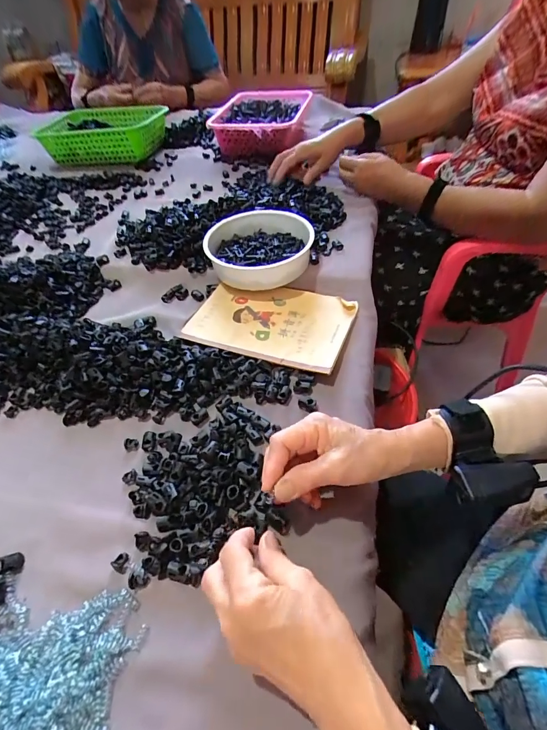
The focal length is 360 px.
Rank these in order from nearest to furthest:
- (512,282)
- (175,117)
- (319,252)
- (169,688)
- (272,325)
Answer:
(169,688) < (272,325) < (319,252) < (512,282) < (175,117)

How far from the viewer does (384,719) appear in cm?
18.8

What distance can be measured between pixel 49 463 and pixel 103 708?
22.4 cm

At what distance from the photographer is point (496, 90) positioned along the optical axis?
667mm

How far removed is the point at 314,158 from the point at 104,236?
442 millimetres

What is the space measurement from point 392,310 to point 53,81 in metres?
2.353

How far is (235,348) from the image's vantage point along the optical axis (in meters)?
0.464

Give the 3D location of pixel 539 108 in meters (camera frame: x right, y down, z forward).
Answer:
(0.410, -0.395, 0.559)

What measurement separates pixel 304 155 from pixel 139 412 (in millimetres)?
605

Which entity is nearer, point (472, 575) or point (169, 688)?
point (169, 688)

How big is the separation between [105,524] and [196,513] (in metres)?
0.089

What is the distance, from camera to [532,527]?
316 mm

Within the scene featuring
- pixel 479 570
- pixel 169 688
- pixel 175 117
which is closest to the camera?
pixel 169 688

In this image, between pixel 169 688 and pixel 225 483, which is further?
pixel 225 483

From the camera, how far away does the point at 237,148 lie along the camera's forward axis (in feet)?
2.898

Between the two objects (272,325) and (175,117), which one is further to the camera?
(175,117)

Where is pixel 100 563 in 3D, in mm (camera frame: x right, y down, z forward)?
(-149, 170, 312)

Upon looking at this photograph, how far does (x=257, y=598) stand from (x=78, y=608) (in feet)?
0.550

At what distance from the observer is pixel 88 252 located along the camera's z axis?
0.621 metres

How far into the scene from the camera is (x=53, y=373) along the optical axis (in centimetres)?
44.5

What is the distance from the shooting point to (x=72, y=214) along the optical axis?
0.733 meters

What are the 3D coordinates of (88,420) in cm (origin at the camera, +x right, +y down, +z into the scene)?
(-21.0, 6.3, 41.3)

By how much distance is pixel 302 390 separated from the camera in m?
0.419
